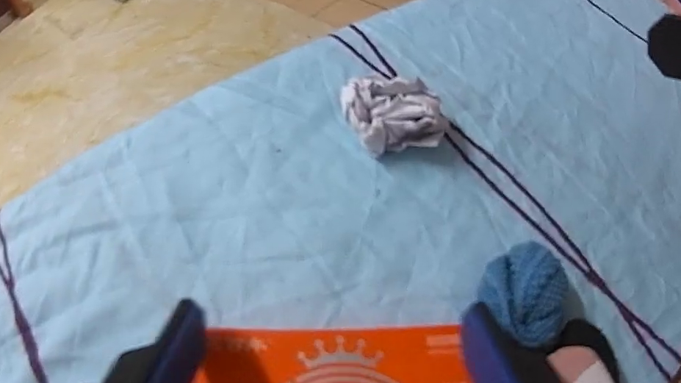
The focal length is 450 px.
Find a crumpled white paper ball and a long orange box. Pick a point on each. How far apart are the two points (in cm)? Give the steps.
Crumpled white paper ball: pixel (396, 114), depth ≈ 17.2 cm
Long orange box: pixel (326, 377), depth ≈ 11.7 cm
Difference in the image plane ≈ 8.6 cm
Depth difference = 17.2 - 11.7 = 5.5 cm
Total distance = √(difference in the image plane² + depth difference²) = √(8.6² + 5.5²) = 10.2 cm
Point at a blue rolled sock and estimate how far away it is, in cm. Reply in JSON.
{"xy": [524, 296], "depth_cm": 12.2}
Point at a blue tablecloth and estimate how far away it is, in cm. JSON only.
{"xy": [194, 208], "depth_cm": 17.5}
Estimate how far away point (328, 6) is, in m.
1.497
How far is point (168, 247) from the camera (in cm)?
16.7
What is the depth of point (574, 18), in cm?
23.5
